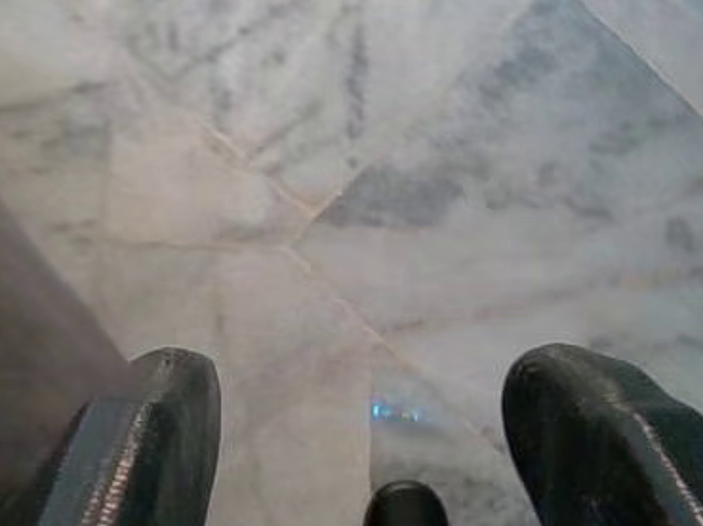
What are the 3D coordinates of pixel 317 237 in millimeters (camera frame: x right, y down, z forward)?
(-29, -20, 643)

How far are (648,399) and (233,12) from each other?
2.104 ft

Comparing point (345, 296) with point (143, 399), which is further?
point (345, 296)

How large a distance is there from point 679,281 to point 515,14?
10.23 inches

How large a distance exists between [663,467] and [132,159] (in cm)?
62.6

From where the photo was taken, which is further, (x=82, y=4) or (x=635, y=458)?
(x=82, y=4)

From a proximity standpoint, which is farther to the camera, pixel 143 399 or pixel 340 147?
pixel 340 147

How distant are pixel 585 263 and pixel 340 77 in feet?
0.839

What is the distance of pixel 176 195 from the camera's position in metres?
0.645

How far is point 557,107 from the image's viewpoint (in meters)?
0.662

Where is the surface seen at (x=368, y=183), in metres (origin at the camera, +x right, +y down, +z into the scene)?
(0.014, -0.064, 0.650)

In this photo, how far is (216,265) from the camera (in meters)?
0.638

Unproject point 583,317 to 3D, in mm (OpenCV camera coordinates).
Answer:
(190, 45, 643)

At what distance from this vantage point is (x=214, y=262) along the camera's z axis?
2.094 ft

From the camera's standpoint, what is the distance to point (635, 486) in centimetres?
6.9

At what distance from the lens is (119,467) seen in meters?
0.067

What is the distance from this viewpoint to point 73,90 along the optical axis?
25.79 inches

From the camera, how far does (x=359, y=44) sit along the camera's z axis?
0.664 m

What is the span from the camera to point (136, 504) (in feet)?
0.212

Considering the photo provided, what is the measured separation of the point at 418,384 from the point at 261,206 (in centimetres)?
19.5

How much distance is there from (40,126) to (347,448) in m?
0.372
